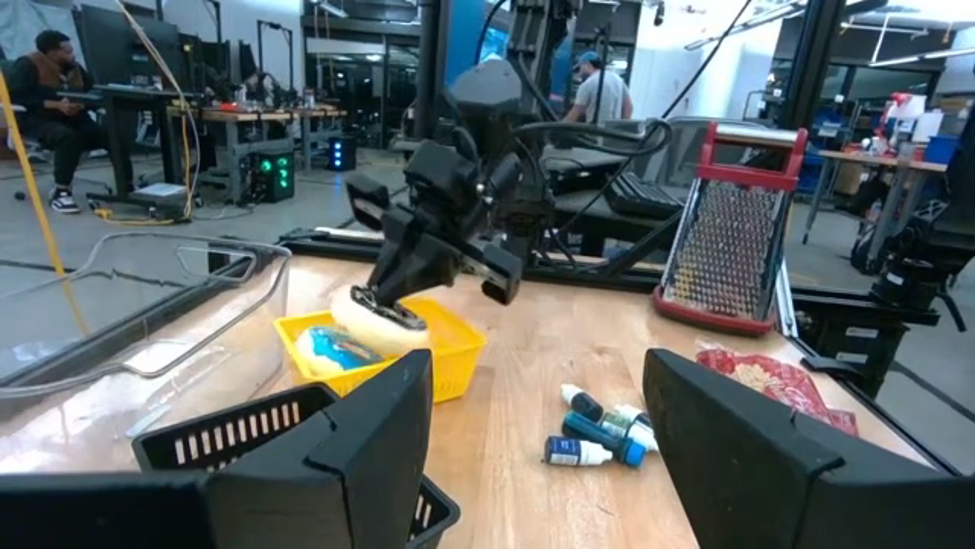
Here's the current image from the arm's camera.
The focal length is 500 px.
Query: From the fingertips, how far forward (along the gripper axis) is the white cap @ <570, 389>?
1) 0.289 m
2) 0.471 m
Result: 1)
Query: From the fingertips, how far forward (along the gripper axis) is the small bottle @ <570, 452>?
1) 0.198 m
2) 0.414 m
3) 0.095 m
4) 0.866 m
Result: 1)
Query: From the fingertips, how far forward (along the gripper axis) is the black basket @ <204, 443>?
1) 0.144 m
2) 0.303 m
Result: 1)
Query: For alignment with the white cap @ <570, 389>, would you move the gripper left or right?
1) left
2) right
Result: 2)
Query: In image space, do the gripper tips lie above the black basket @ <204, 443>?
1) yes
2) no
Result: 1)
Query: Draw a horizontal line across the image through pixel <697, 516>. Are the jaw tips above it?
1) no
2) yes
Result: 2)
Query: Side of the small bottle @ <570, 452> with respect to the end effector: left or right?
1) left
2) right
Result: 2)
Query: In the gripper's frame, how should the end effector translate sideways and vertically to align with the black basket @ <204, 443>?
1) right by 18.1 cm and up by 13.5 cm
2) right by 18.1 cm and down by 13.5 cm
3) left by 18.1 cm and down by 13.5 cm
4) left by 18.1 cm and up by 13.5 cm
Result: 3)
